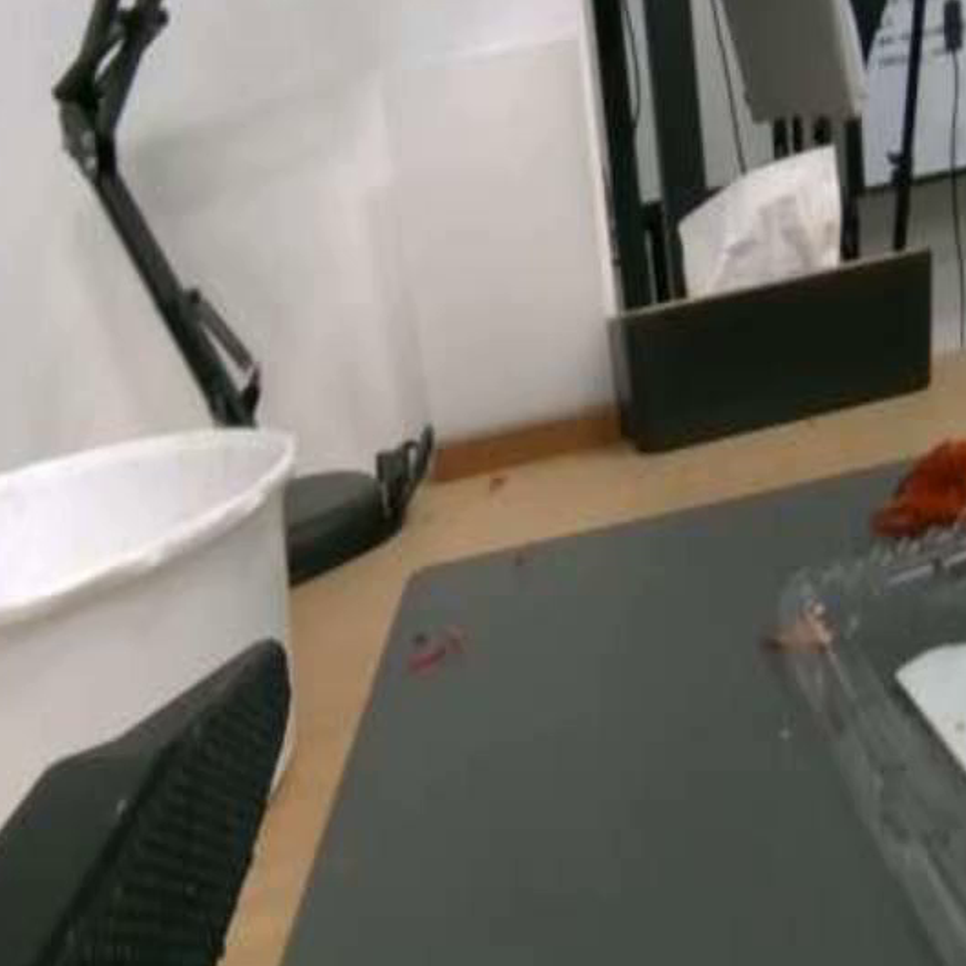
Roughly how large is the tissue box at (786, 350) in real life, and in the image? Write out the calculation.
Actual size ≈ 23.8 cm
Endpoints: (616, 387), (930, 319)
Size in the image = √((930 - 616)² + (387 - 319)²) = 321 px
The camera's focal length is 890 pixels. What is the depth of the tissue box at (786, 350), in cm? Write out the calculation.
Distance from the camera = focal length · actual size / size in the image = 890 · 23.8 / 321 = 66.0 cm
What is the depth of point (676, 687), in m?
0.35
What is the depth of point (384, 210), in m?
0.72
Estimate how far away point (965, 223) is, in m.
2.75
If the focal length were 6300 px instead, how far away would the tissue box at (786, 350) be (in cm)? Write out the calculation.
Distance from the camera = focal length · actual size / size in the image = 6300 · 23.8 / 321 = 467.1 cm
